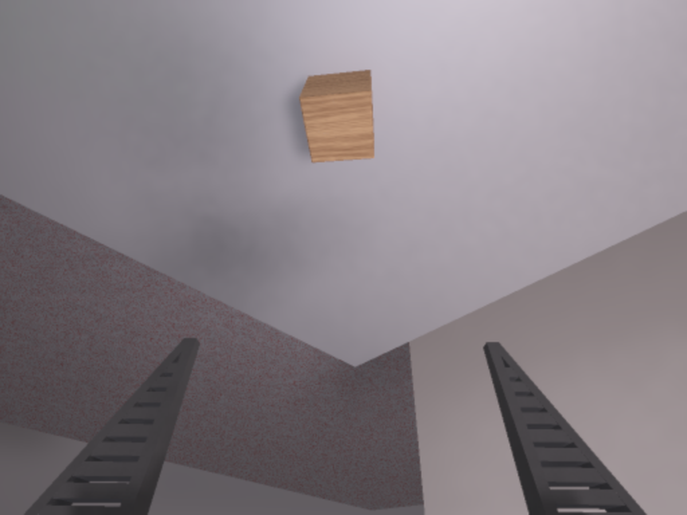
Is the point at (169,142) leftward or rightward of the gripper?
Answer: left
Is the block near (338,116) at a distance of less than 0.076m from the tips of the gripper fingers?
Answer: No
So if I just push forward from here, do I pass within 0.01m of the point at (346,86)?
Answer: No
